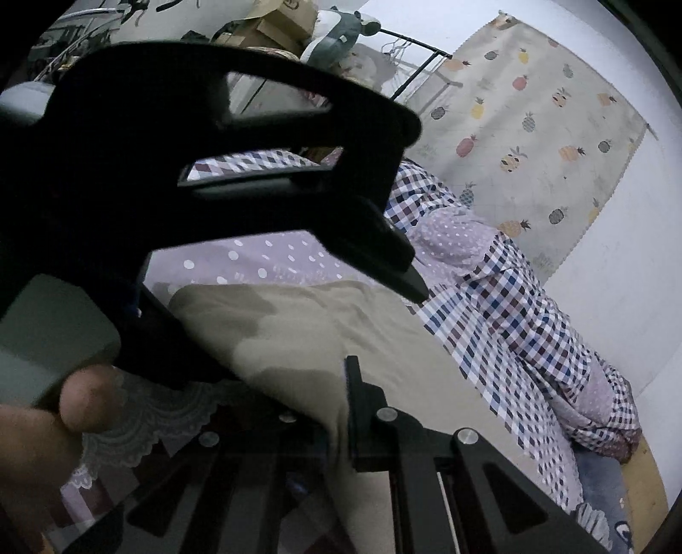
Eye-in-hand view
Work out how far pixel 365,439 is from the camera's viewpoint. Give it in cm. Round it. 8
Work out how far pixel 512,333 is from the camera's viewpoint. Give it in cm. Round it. 69
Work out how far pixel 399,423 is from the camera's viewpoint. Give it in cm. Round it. 8
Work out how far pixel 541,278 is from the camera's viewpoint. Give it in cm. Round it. 100
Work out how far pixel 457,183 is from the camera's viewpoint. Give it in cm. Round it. 114
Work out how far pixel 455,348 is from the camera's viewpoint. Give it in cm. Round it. 44
